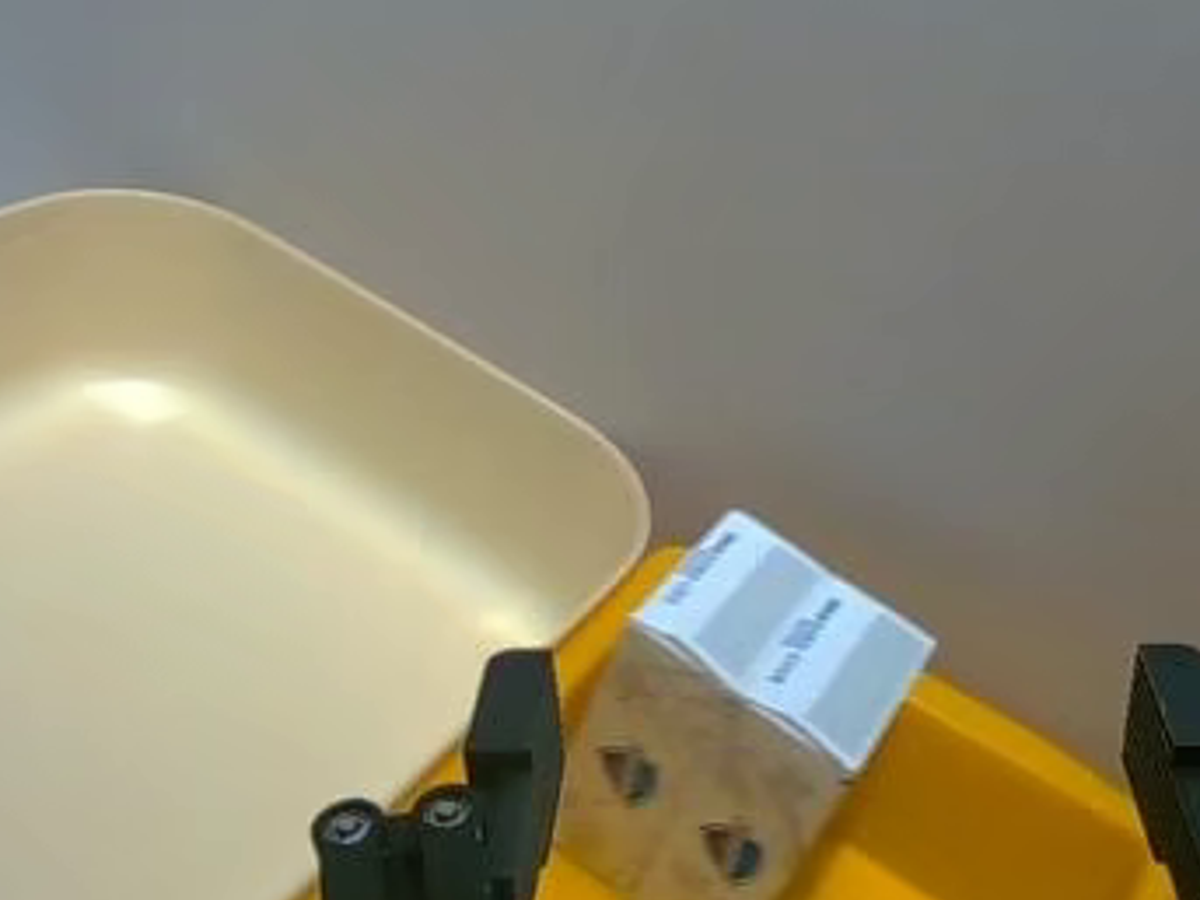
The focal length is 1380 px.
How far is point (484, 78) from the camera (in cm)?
41.8
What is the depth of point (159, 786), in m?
0.393
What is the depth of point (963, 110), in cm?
35.2
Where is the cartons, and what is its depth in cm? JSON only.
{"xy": [739, 712], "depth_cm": 34.7}
